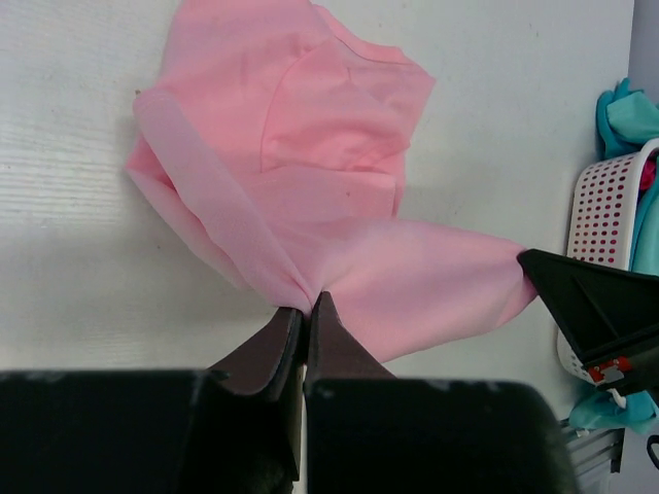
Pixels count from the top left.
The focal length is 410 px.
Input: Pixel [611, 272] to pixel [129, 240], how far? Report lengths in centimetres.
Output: 30.7
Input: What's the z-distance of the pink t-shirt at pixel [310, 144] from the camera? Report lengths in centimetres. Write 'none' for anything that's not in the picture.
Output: 33.1
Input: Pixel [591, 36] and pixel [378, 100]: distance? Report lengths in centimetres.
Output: 43.3
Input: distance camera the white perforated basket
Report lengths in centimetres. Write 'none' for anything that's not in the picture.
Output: 52.7
